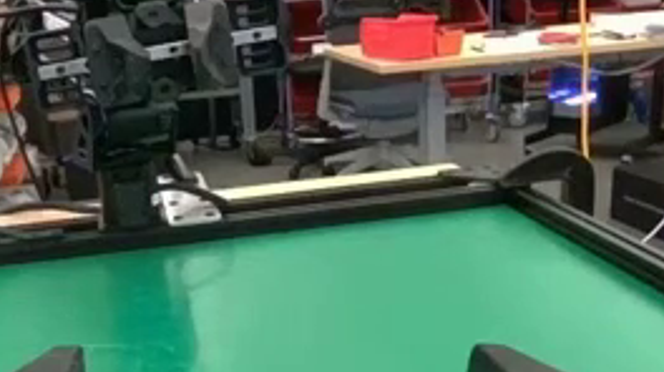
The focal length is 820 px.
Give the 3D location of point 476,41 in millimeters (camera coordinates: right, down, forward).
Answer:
(479, -492, 2948)

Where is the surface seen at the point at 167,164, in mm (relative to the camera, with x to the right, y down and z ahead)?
(-158, -20, 761)

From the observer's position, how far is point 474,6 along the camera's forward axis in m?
4.153

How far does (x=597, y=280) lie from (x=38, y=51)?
0.439 meters

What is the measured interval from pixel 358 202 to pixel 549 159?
0.183m

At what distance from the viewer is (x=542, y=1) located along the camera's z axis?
12.889ft

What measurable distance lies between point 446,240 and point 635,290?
16.8 centimetres

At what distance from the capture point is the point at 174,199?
2.519ft

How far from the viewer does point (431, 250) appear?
70.1 centimetres

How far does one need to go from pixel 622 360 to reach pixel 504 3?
12.642ft

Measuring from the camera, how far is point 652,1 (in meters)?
3.546

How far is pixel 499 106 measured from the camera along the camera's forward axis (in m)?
4.172

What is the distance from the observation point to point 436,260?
0.681 metres

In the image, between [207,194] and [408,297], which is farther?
[207,194]

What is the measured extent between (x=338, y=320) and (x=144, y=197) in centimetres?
24.7

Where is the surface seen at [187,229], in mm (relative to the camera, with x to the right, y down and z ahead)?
(-134, 40, 732)

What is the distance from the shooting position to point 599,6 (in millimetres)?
3575

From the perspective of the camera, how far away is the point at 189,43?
1.859 feet

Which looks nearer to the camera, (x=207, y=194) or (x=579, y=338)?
(x=579, y=338)

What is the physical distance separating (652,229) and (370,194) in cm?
247.9

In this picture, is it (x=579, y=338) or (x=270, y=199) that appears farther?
(x=270, y=199)
